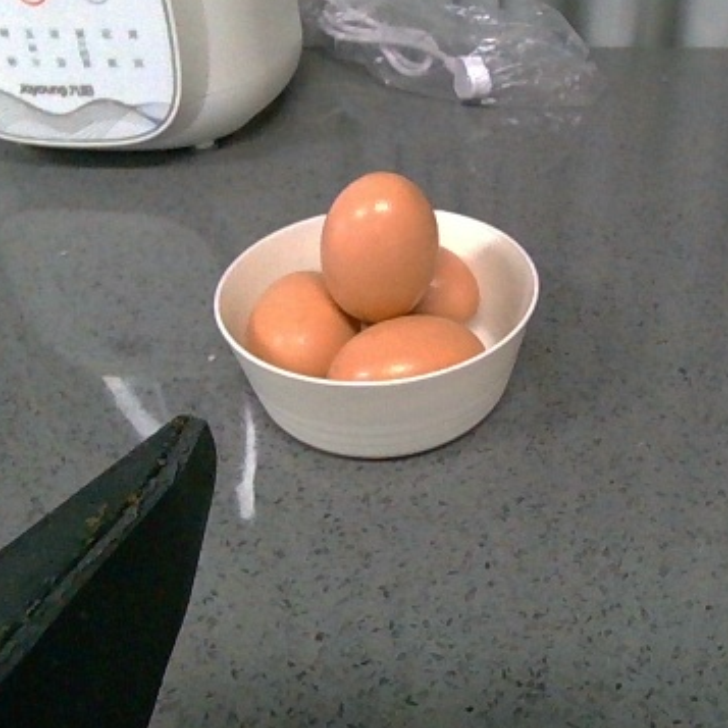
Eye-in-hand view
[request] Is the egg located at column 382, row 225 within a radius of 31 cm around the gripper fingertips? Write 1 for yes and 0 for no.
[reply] 1
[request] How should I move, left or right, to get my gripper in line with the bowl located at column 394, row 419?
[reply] left
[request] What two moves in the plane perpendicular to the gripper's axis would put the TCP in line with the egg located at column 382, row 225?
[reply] 3.6 cm left, then 6.0 cm down
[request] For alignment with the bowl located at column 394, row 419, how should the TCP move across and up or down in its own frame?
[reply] 3.0 cm left, then 10.9 cm down
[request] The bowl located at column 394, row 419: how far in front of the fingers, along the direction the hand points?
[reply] around 12.7 cm
